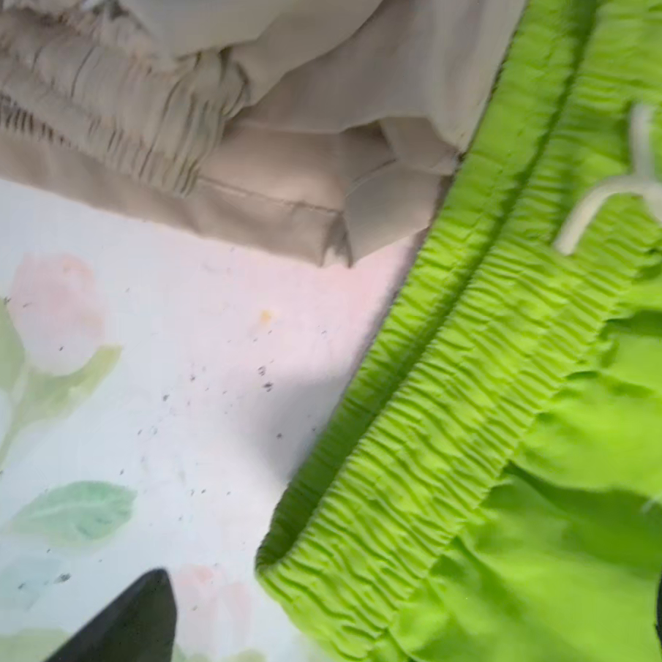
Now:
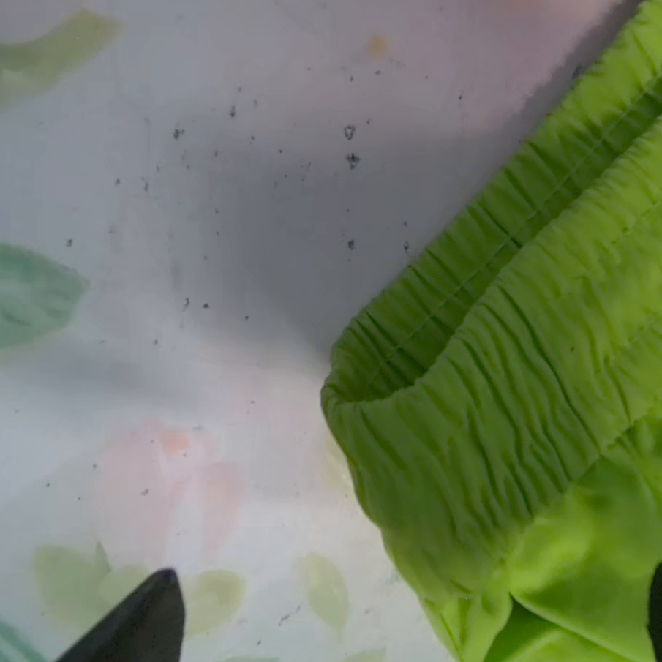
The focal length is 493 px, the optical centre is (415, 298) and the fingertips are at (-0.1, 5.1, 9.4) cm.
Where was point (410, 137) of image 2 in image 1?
[299, 364]
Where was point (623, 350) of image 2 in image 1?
[438, 489]
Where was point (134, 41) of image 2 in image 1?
[131, 354]
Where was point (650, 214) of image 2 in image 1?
[442, 395]
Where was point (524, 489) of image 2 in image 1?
[389, 587]
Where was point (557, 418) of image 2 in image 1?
[402, 537]
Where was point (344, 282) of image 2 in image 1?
[282, 459]
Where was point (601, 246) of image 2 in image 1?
[409, 426]
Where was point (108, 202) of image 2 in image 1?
[137, 445]
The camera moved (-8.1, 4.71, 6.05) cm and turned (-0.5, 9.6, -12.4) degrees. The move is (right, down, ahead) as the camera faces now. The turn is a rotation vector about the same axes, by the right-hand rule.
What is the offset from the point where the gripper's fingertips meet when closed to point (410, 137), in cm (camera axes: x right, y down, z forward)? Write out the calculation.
Same point in image 1: (299, 364)
Lens distortion: small
With the camera's turn undone = (299, 364) rotated by (0.5, -9.6, 12.4) degrees = (196, 326)
Parallax in x = 196 - 410 = -214 px
Pixels from centre = 196 - 415 = -219 px
Depth = (focal length × move right - pixels from centre × move ahead) / parallax = (493 × (-8.1) - (-219) × 6.05) / (-214) = (-3993.3 - (-1324.95)) / (-214) = -2668.35 / (-214) = 12.5 cm
Right of the camera ≈ -0.1 cm
Down from the camera ≈ -3.8 cm
From the fingertips = (right, down, depth) - fingertips = (-0.1, -3.8, 12.5) - (-0.1, 5.1, 9.4) = (0.0, -8.9, 3.1) cm
If I closed now, would that point be between the fingertips? no
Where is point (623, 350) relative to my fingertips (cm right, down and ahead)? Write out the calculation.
Same point in image 1: (438, 489)
Lens distortion: small
With the camera's turn undone = (438, 489) rotated by (0.5, -9.6, 12.4) degrees = (314, 478)
Parallax in x = 314 - 623 = -309 px
Pixels from centre = 314 - 415 = -101 px
Depth = (focal length × move right - pixels from centre × move ahead) / parallax = (493 × (-8.1) - (-101) × 6.05) / (-309) = (-3993.3 - (-611.05)) / (-309) = -3382.25 / (-309) = 10.9 cm
Right of the camera = (x - centre x) × depth / focal length = (623 - 415) × 10.9 / 493 = 4.6 cm
Down from the camera = (y - centre y) × depth / focal length = (350 - 298) × 10.9 / 493 = 1.1 cm
From the fingertips = (right, down, depth) - fingertips = (4.6, 1.1, 10.9) - (-0.1, 5.1, 9.4) = (4.7, -4.0, 1.5) cm
If I closed now, would that point be between the fingertips? no
